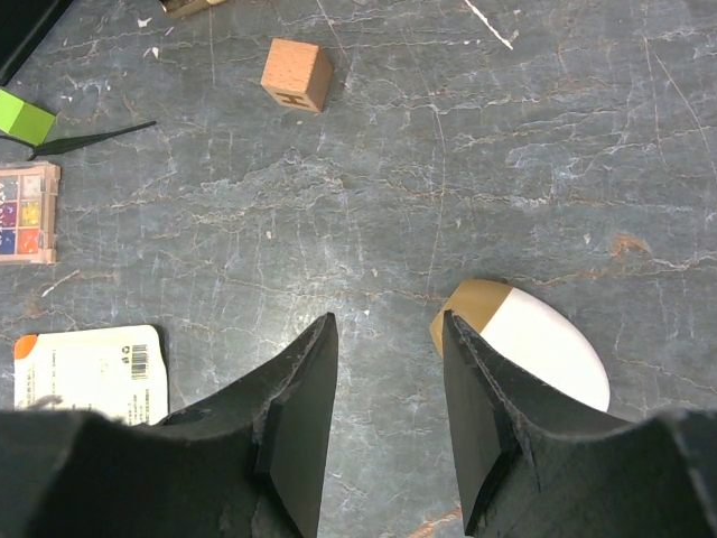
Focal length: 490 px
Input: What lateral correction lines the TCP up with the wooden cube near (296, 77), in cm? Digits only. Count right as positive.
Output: -6
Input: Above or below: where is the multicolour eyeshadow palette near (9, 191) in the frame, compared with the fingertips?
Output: above
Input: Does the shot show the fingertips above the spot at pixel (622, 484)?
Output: yes
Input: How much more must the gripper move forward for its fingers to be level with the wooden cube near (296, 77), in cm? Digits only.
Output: 18
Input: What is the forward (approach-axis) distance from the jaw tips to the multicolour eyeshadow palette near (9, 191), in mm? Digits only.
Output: 171
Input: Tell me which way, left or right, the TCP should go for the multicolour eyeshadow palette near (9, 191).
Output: left
